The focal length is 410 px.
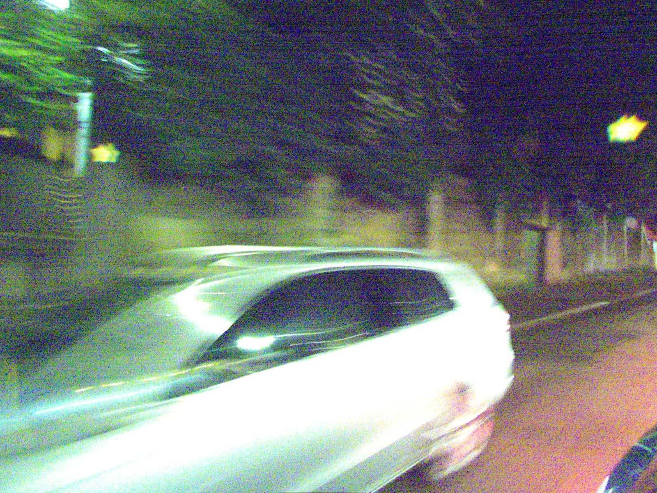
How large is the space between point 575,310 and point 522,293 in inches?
94.3

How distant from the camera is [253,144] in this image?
19.1ft

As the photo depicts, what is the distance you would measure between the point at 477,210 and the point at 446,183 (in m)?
1.41

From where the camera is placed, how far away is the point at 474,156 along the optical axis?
1096 centimetres

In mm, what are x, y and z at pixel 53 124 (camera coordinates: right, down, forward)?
(-2977, -1267, 4326)

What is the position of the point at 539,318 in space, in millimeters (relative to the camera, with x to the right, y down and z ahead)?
(4325, 1413, 8474)

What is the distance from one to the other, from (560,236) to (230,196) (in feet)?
45.3

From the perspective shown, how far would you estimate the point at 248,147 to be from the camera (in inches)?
231

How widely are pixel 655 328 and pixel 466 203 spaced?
15.4 feet

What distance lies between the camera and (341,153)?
6951mm

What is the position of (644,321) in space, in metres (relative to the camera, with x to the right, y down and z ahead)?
(6.56, 1.48, 8.62)

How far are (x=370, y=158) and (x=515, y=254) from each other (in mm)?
7311

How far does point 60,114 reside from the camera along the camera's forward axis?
436 centimetres

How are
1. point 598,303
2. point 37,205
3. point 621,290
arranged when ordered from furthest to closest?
point 621,290 → point 598,303 → point 37,205

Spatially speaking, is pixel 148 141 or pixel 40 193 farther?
pixel 40 193

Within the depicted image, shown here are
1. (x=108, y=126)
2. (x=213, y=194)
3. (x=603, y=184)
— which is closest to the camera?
(x=108, y=126)

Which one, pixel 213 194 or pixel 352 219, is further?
pixel 352 219

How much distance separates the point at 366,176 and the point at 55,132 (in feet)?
16.6

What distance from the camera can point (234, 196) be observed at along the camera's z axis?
20.8 ft

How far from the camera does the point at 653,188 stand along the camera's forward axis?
62.4 feet

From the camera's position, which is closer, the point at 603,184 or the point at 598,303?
the point at 598,303

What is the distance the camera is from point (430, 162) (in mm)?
8297

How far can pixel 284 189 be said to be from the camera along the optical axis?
6.96m
